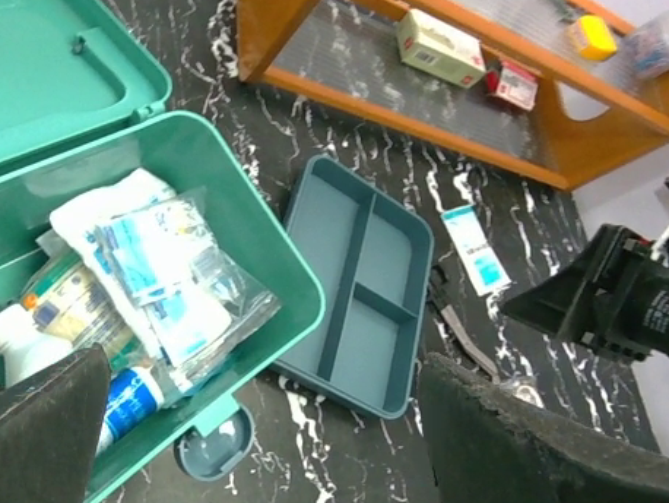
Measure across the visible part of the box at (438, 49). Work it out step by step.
Real span ≈ 12.2 cm
Edge pixels: (396, 29), (484, 71)
Span in the image = √((484 - 396)² + (71 - 29)²) = 98 px
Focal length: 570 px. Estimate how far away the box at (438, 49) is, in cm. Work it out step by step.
Distance from the camera = focal length × real span / span in the image = 570 × 12.2 / 98 = 71.0 cm
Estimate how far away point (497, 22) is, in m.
0.520
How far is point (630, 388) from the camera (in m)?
0.723
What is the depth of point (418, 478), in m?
0.506
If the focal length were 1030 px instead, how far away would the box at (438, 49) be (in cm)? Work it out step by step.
Distance from the camera = focal length × real span / span in the image = 1030 × 12.2 / 98 = 128.2 cm
